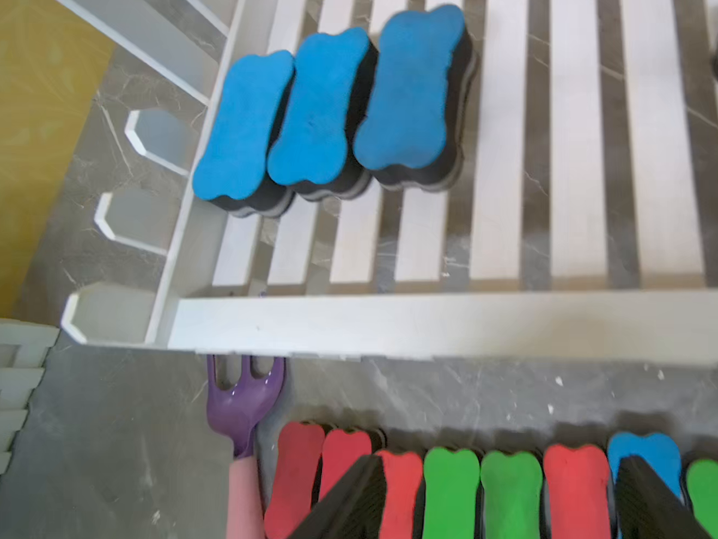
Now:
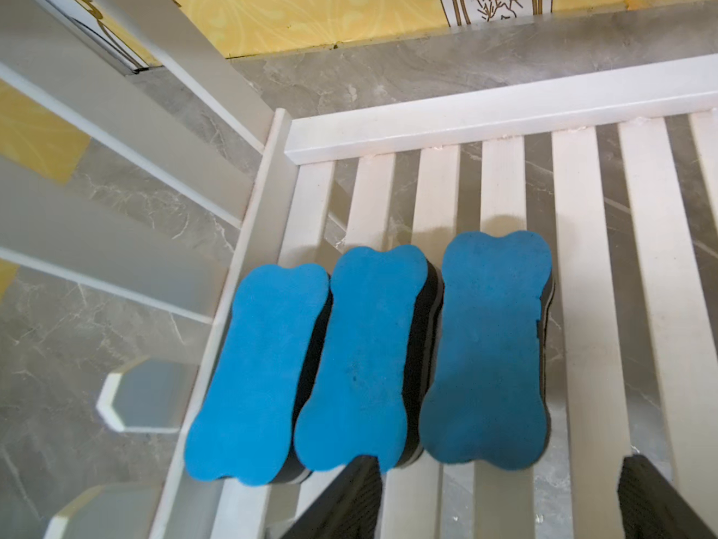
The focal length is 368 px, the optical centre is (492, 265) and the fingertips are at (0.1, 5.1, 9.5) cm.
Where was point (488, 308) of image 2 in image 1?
[411, 62]
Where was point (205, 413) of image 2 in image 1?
[205, 158]
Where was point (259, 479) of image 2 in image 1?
[243, 192]
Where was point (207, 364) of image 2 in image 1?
[206, 128]
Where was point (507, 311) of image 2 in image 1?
[425, 63]
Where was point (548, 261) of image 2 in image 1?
[461, 24]
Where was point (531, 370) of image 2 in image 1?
[438, 101]
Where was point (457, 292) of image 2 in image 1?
[388, 55]
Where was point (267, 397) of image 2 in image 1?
[248, 142]
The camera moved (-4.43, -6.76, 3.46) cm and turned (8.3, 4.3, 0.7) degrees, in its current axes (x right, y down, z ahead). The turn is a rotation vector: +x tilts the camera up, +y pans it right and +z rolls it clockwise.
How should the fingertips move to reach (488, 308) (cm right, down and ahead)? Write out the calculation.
Same point in image 1: (411, 62)
Lens distortion: small, but non-square pixels can throw off triangulation
Depth ≈ 12.2 cm
Right of the camera = (x - centre x) × depth / focal length = (488 - 492) × 12.2 / 368 = -0.1 cm
Down from the camera = (y - centre y) × depth / focal length = (308 - 265) × 12.2 / 368 = 1.4 cm
Offset = (right, down, depth) - fingertips = (-0.1, 1.4, 12.2) - (0.1, 5.1, 9.5) = (-0.2, -3.7, 2.7) cm
Between the fingers? no
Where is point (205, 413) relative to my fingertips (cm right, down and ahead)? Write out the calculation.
Same point in image 1: (205, 158)
Lens distortion: small, but non-square pixels can throw off triangulation
Depth ≈ 12.6 cm
Right of the camera ≈ -9.9 cm
Down from the camera ≈ 4.8 cm
Offset = (right, down, depth) - fingertips = (-9.9, 4.8, 12.6) - (0.1, 5.1, 9.5) = (-10.0, -0.3, 3.1) cm
Between the fingers? no
